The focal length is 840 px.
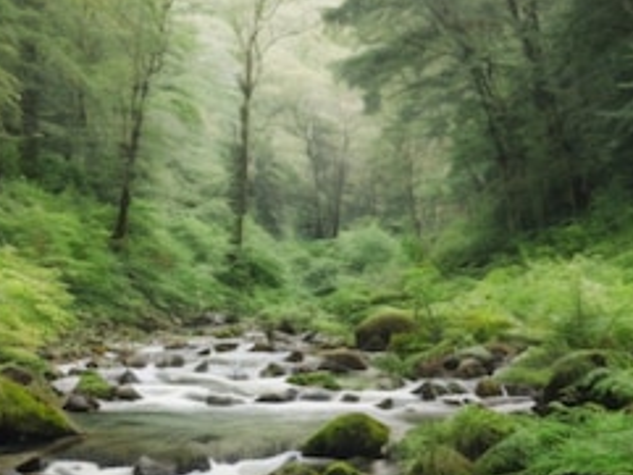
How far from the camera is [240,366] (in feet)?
48.0

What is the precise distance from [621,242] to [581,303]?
912 centimetres

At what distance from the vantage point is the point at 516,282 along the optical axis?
17.2 m

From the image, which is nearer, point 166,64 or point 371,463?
point 371,463

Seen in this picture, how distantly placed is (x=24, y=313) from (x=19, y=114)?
16.8 meters

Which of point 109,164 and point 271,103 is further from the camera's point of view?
point 271,103

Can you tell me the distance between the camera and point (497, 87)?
2561 centimetres

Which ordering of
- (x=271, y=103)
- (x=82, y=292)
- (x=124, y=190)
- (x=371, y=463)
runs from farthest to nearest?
1. (x=271, y=103)
2. (x=124, y=190)
3. (x=82, y=292)
4. (x=371, y=463)

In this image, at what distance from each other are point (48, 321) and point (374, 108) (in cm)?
1624

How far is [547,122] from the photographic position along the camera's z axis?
2441 centimetres

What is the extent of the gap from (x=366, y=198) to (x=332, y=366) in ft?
141

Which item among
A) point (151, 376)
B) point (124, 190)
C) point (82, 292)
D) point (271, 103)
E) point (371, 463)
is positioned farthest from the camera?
point (271, 103)

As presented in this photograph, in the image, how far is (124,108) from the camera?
24069 mm

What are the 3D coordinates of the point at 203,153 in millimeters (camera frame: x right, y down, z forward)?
(-4086, -3102, 30235)

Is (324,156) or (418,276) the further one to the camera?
(324,156)

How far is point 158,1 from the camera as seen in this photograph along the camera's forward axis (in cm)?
2298

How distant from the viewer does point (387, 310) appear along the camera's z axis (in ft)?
57.2

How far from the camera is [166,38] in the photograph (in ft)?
76.1

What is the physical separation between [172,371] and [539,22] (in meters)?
15.6

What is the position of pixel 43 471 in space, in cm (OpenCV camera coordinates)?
(-249, 211, 783)

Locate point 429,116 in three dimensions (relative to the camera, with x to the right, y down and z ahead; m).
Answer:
(3.88, -4.21, 28.65)

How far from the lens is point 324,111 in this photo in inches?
2044

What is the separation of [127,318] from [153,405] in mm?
9155
